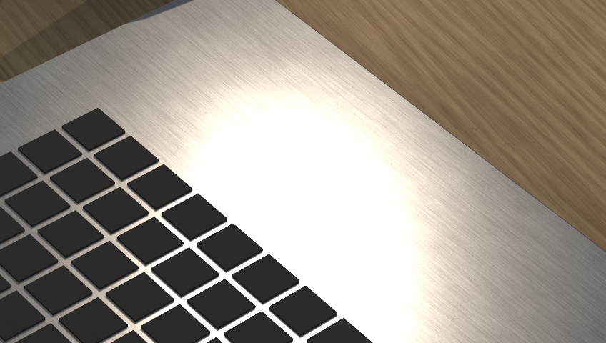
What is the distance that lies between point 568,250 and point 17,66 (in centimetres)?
22.1

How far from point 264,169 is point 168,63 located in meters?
0.067

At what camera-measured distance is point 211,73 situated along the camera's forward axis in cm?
87.0

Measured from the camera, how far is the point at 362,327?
2.551 feet

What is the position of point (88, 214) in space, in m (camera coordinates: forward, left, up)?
(0.812, 0.073, -0.014)

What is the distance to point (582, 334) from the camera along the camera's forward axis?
2.557 ft

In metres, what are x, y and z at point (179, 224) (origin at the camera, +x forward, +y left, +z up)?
(0.809, 0.042, -0.018)

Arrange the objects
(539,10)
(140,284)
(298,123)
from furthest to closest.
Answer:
(539,10)
(298,123)
(140,284)

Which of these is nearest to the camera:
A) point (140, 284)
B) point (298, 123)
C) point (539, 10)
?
point (140, 284)

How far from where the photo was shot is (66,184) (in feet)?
2.696

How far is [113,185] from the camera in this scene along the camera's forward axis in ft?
2.702

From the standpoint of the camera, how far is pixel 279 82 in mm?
868

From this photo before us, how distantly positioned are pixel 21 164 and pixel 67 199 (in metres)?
0.023

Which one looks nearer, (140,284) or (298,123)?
(140,284)

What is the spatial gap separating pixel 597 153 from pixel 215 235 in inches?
5.92

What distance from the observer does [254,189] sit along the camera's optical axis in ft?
2.707

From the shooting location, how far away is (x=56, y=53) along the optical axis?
894mm

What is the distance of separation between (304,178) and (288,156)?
13 millimetres

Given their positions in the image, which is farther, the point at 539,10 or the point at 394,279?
the point at 539,10

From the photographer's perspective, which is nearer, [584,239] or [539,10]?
[584,239]

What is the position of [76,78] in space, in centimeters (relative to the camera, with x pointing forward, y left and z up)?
(86.5, 8.2, 3.4)

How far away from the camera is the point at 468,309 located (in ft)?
2.577

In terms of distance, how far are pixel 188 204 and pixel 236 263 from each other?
33mm
